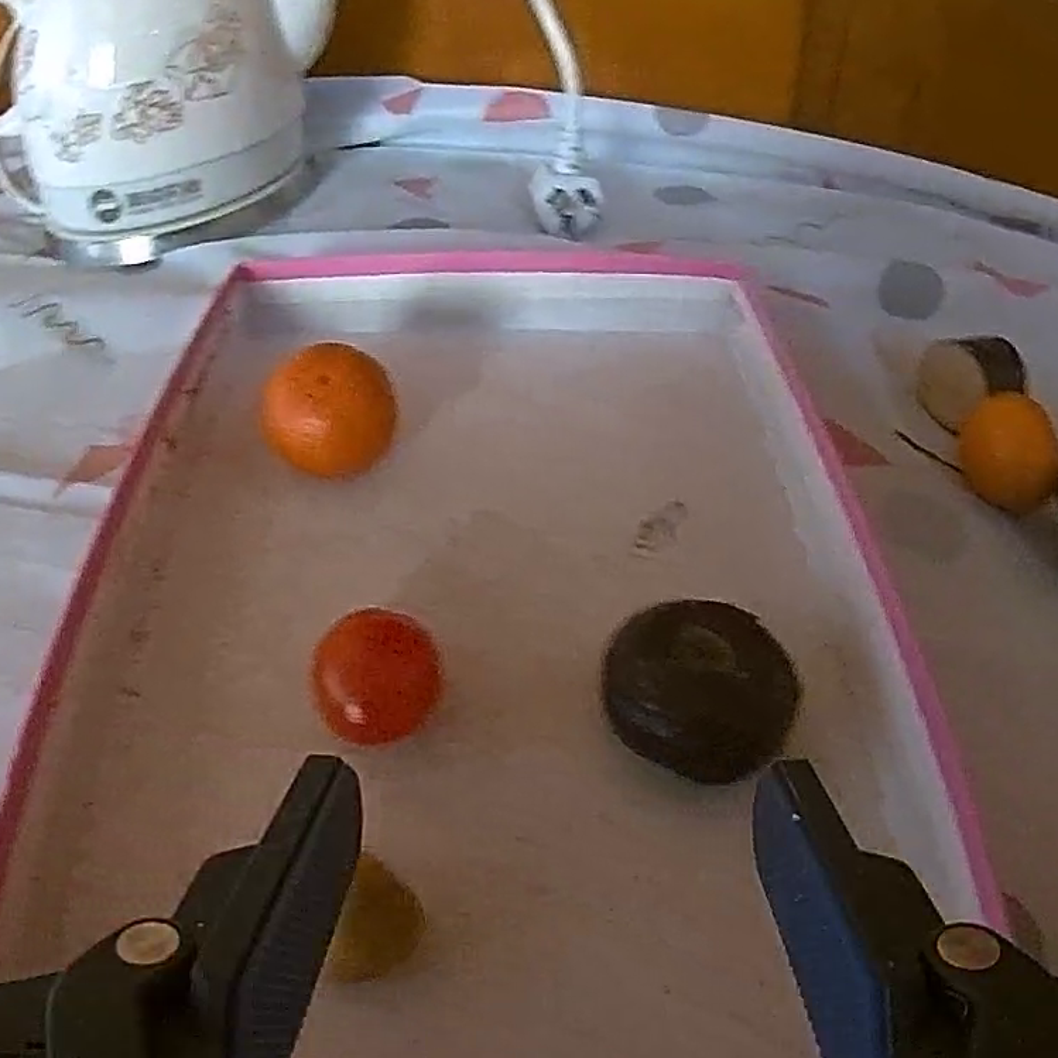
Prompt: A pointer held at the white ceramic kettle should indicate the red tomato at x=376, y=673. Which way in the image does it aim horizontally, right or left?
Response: right

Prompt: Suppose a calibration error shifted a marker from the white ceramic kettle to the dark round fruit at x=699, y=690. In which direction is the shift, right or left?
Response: right

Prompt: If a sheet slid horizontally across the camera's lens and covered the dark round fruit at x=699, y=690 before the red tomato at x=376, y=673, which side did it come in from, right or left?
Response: right

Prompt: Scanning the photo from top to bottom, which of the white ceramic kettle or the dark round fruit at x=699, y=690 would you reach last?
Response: the dark round fruit

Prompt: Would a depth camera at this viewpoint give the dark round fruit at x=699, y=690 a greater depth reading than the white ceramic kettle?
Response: no

